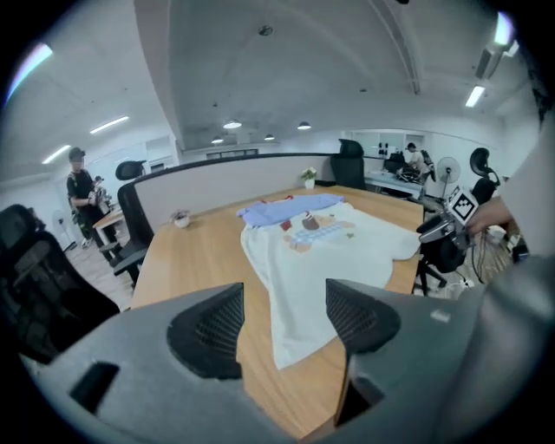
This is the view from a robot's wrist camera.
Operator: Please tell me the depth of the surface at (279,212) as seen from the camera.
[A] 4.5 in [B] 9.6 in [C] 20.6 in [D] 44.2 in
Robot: [C]
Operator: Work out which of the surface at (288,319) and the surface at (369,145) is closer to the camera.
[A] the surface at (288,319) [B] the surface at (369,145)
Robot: [A]
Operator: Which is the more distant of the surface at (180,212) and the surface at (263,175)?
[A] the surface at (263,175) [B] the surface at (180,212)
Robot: [A]
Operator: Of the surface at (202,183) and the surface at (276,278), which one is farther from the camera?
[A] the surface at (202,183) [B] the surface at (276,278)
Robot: [A]
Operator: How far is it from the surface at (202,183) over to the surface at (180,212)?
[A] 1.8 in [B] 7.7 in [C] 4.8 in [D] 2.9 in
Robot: [B]
